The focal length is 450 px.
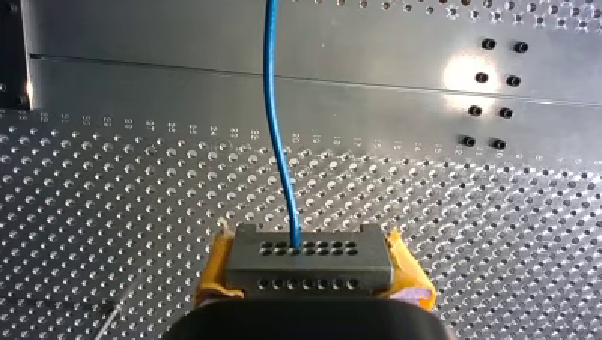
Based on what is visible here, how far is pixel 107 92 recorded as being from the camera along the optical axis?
0.43 m

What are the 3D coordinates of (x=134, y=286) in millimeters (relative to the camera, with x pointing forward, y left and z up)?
(482, 178, -125)

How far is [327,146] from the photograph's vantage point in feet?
1.45

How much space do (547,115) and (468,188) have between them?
9.9 centimetres

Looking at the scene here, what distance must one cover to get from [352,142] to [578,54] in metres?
0.22

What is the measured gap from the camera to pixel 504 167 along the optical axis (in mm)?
451

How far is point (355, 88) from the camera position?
42.7 cm

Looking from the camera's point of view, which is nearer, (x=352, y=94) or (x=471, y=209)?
(x=352, y=94)

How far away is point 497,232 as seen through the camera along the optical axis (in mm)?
469

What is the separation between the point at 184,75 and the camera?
1.389 feet

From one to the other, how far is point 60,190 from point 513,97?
0.45 metres

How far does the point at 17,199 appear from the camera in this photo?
17.85 inches

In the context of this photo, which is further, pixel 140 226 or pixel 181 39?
pixel 140 226

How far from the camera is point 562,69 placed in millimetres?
425

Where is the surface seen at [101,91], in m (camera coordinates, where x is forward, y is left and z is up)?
(0.426, 0.185, 0.073)

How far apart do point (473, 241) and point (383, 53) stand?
216mm

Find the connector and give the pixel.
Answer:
[309,256]

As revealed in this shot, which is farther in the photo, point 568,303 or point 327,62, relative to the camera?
point 568,303
